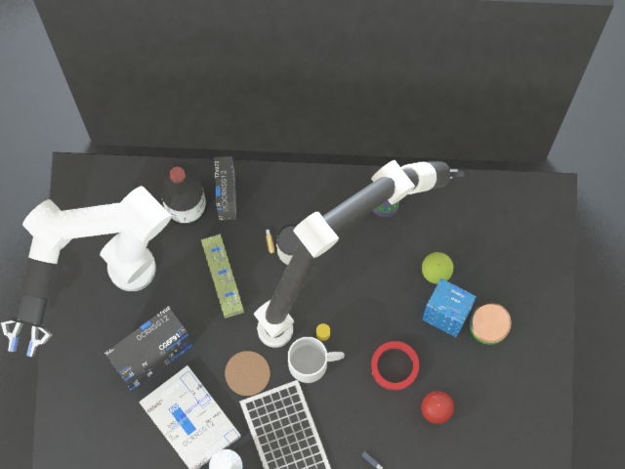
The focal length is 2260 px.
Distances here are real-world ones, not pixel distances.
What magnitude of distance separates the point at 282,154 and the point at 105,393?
3.844 feet

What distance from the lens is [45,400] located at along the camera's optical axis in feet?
15.583

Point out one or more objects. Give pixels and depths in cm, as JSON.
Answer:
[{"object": "can", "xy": [490, 323], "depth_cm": 474.5}]

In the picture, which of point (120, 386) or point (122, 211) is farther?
point (120, 386)

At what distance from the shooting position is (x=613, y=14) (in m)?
5.803

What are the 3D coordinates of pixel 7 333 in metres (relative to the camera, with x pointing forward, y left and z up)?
(4.610, 0.622, -0.202)

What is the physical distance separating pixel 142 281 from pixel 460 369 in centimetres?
69.5

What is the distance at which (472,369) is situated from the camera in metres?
4.761

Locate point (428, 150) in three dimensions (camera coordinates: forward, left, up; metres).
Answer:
(5.652, -0.289, 0.209)

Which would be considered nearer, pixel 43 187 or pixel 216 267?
pixel 216 267

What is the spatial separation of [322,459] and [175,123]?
1127 mm

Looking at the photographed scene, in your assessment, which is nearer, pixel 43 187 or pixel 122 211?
pixel 122 211

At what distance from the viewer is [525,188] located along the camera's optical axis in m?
4.838

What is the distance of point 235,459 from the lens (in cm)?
458.5

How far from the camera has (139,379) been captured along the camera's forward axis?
184.81 inches

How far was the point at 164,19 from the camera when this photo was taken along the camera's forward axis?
4.620 meters

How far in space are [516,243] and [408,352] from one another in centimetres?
33.2

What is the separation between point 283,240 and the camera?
469.1 cm
